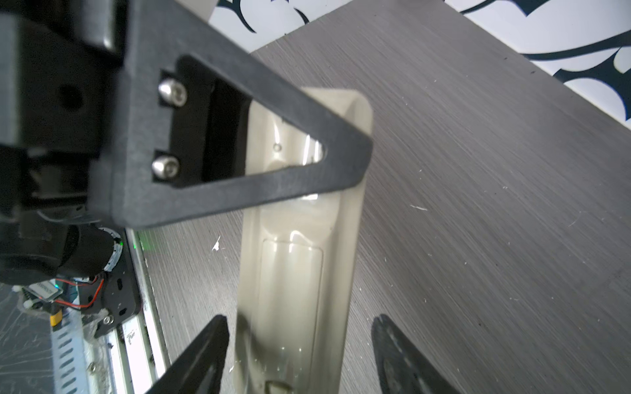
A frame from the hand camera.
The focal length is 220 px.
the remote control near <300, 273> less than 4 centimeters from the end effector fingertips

Yep

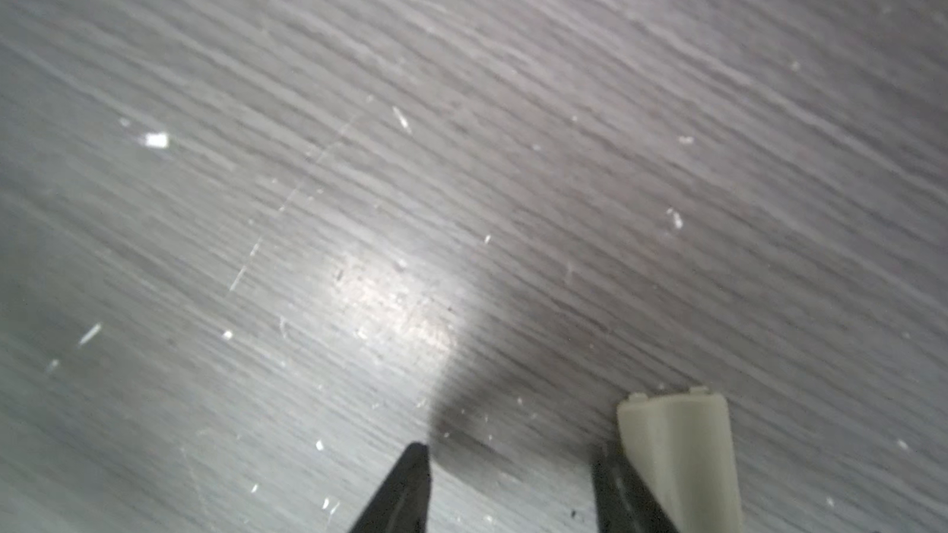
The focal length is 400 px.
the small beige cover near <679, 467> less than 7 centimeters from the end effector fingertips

Yep

